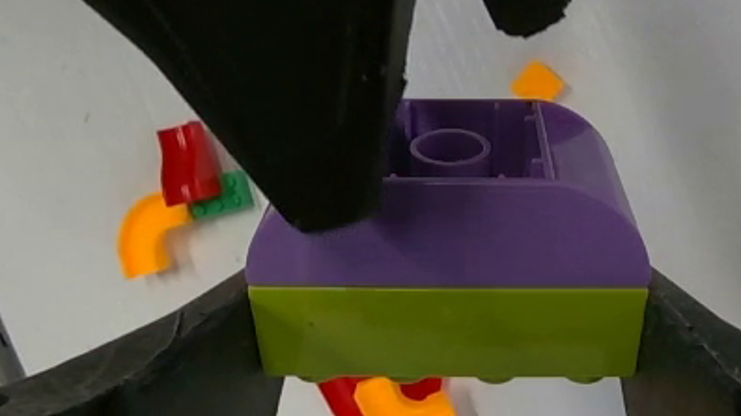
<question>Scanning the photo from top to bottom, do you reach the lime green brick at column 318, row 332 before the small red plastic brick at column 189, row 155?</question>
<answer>No</answer>
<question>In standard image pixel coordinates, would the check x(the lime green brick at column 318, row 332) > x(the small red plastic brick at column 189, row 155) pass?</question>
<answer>Yes</answer>
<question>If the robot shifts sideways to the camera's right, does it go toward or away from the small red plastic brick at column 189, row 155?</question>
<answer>Away from</answer>
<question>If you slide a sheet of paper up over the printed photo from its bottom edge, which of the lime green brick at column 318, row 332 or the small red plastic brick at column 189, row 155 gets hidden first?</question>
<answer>The lime green brick</answer>
